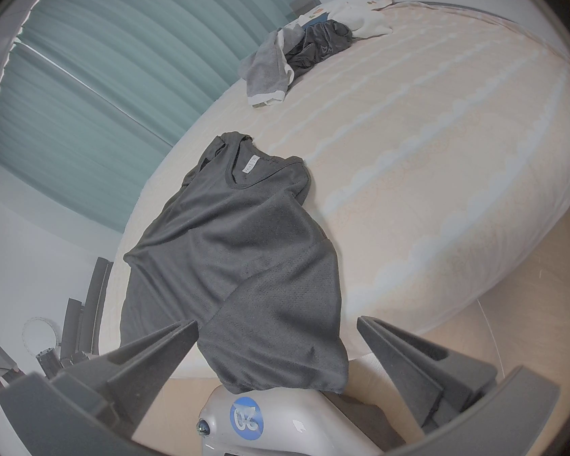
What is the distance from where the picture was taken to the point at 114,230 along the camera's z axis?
6.107 ft

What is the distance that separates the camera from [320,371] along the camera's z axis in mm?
105

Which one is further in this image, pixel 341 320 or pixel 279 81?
pixel 279 81

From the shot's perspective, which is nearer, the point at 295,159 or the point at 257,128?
the point at 295,159

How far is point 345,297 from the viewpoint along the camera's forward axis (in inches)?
4.65

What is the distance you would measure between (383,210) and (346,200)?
3.3 cm

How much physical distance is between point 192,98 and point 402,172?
176.3 centimetres

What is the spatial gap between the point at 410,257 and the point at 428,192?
52mm

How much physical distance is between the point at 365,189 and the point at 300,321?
11.8 centimetres

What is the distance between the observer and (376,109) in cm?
17.5

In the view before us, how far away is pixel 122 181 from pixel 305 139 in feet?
7.512

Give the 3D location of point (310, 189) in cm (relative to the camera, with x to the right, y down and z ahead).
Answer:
(2.6, -3.9, 17.6)

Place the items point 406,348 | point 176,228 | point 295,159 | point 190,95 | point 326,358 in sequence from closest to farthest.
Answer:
point 406,348 → point 326,358 → point 295,159 → point 176,228 → point 190,95

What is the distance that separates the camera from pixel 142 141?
1.292m

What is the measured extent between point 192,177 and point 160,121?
1510mm

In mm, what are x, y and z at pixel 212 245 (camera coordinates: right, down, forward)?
(-96, 23, 222)

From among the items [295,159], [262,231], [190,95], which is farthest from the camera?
[190,95]

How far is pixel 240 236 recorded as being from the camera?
194 mm

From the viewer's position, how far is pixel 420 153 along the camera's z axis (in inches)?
4.85

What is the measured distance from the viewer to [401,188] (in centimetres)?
12.2

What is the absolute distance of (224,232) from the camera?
0.212 meters

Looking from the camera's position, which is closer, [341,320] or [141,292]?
[341,320]

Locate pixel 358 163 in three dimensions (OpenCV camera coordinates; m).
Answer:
(0.069, -0.060, 0.155)
